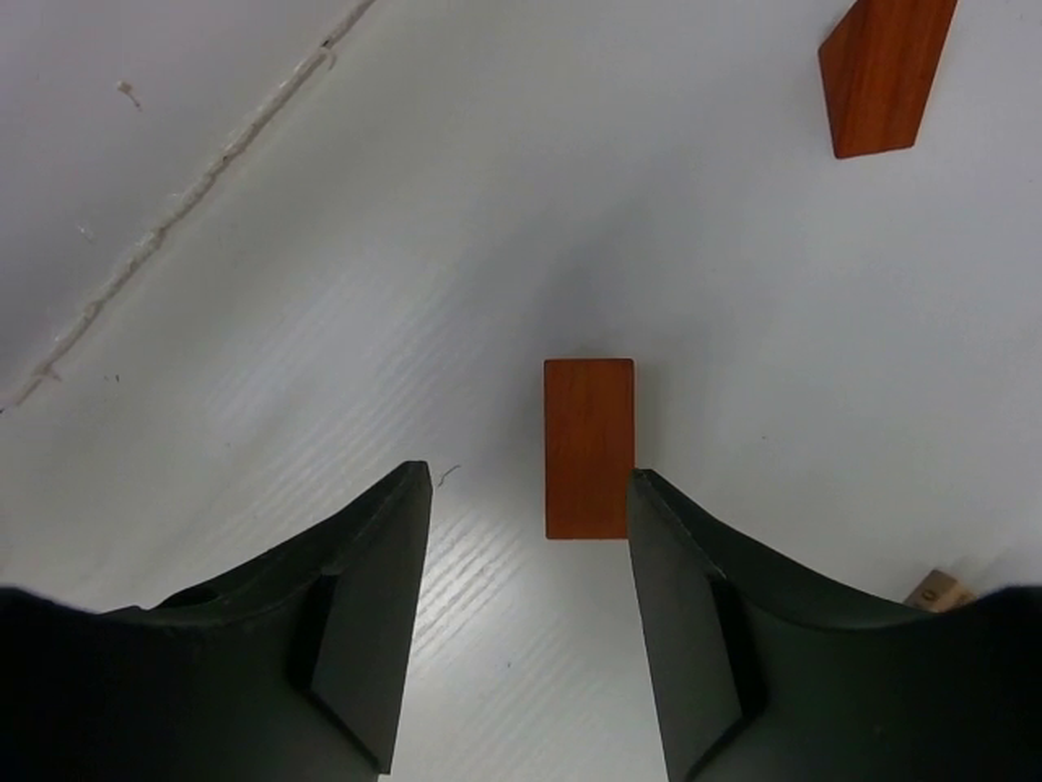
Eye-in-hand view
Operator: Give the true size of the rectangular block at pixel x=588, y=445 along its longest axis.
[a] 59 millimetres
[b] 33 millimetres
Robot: a
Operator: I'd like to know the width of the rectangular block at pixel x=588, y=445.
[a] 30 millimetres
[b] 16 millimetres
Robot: a
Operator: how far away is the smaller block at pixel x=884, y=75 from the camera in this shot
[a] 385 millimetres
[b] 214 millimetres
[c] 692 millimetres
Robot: b
